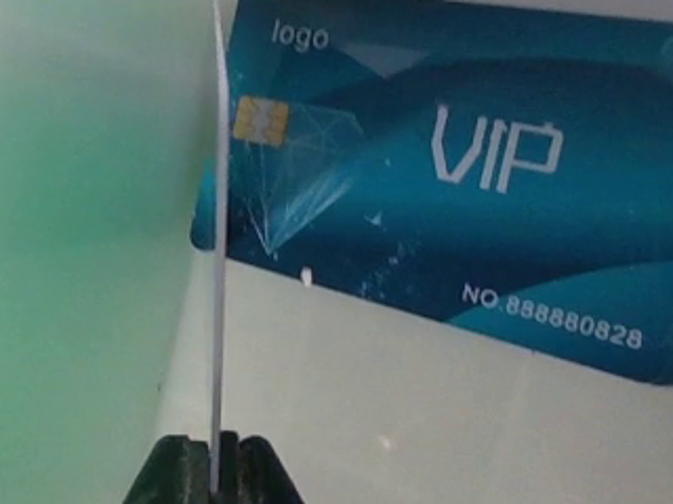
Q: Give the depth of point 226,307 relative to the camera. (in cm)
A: 17.1 centimeters
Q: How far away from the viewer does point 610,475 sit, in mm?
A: 145 millimeters
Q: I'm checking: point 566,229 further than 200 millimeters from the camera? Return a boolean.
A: False
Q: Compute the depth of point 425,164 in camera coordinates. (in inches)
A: 5.7 inches
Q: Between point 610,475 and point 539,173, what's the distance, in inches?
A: 2.0 inches
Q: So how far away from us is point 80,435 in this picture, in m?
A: 0.155 meters
